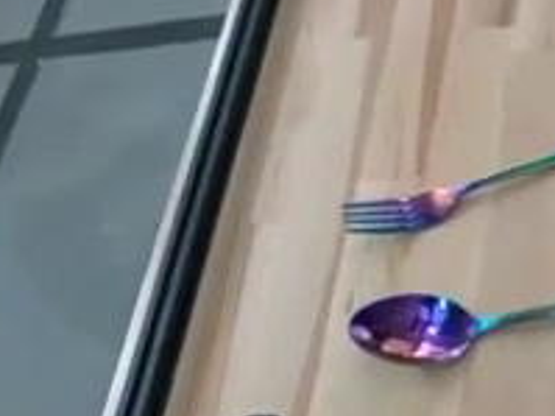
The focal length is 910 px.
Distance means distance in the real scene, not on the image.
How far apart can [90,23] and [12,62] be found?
22.7 centimetres

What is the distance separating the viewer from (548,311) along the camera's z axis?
1.506 ft

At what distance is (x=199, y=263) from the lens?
58.8cm

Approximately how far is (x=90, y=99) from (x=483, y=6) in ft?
5.46

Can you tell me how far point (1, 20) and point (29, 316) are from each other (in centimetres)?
94.7

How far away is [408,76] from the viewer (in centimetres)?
59.4

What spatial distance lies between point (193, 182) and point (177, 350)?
118mm

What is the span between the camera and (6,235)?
2.04 m

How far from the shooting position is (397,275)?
51.7 centimetres

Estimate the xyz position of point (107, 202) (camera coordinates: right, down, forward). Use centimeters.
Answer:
(-34.9, -0.6, 195.7)

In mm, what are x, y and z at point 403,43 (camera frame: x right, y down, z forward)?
(85, -109, 612)

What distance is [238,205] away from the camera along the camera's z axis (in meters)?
0.60

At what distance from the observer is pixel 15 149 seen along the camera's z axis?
85.93 inches

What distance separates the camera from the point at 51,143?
213.8 centimetres

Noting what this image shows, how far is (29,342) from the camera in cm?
184.8

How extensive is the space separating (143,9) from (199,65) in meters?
0.29

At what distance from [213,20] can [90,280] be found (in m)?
0.66

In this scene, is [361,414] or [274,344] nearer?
[361,414]

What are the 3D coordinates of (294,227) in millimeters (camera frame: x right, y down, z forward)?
(12, 13, 570)
